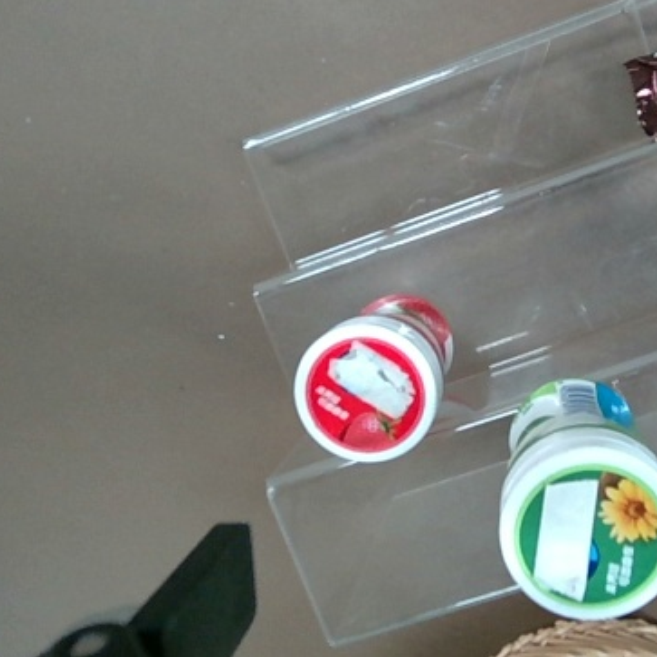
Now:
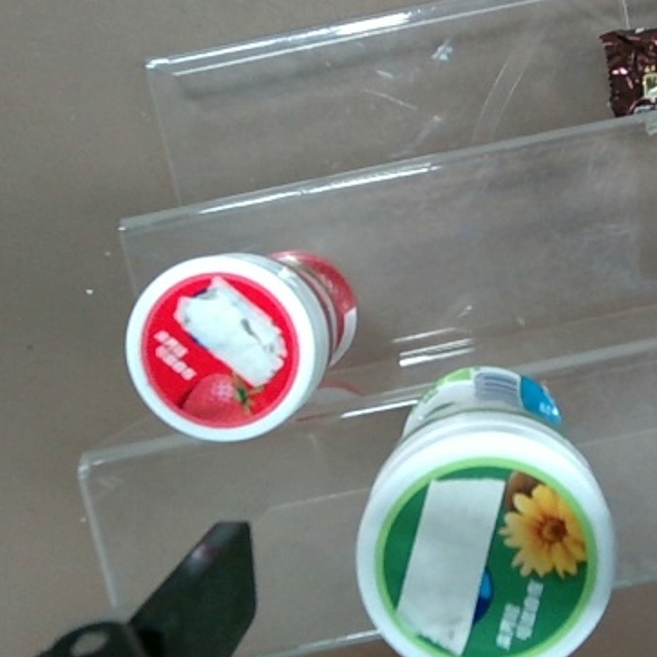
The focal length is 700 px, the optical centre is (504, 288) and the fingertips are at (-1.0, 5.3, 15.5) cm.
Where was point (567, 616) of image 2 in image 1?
[653, 567]
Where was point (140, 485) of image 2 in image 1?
[313, 498]
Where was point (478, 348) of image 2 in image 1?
[556, 354]
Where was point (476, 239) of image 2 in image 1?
[542, 264]
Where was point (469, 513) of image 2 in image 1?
[575, 505]
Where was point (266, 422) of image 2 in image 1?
[406, 444]
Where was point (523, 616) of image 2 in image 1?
[622, 570]
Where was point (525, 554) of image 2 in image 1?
[618, 528]
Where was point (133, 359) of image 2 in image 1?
[302, 409]
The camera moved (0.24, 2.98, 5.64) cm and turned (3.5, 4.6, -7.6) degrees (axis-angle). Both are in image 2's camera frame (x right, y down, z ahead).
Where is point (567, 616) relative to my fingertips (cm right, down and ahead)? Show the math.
Match in image 1: (653, 567)
Lens distortion: small
Corrected for the turn = (653, 567) rotated by (-3.5, -4.6, 7.6) degrees = (557, 628)
Parallax in y = 628 - 616 = 12 px
Pixels from centre = 628 - 288 = 340 px
Depth = (focal length * move down - pixels from centre * move ahead) / parallax = (700 * 2.98 - 340 * 5.64) / 12 = (2086 - 1917.6) / 12 = 168.4 / 12 = 14.0 cm
Right of the camera = (x - centre x) * depth / focal length = (567 - 504) * 14.0 / 700 = 1.3 cm
Down from the camera = (y - centre y) * depth / focal length = (616 - 288) * 14.0 / 700 = 6.6 cm
Offset = (right, down, depth) - fingertips = (1.3, 6.6, 14.0) - (-1.0, 5.3, 15.5) = (2.3, 1.3, -1.5) cm
Between the fingers? maybe
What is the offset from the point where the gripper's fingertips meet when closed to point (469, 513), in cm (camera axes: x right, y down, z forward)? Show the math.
Match in image 1: (575, 505)
Lens distortion: small
Corrected for the turn = (575, 505) rotated by (-3.5, -4.6, 7.6) degrees = (487, 556)
Parallax in y = 556 - 513 = 43 px
Pixels from centre = 556 - 288 = 268 px
Depth = (focal length * move down - pixels from centre * move ahead) / parallax = (700 * 2.98 - 268 * 5.64) / 43 = (2086 - 1511.52) / 43 = 574.48 / 43 = 13.4 cm
Right of the camera = (x - centre x) * depth / focal length = (469 - 504) * 13.4 / 700 = -0.7 cm
Down from the camera = (y - centre y) * depth / focal length = (513 - 288) * 13.4 / 700 = 4.3 cm
Offset = (right, down, depth) - fingertips = (-0.7, 4.3, 13.4) - (-1.0, 5.3, 15.5) = (0.3, -1.0, -2.1) cm
Between the fingers? maybe
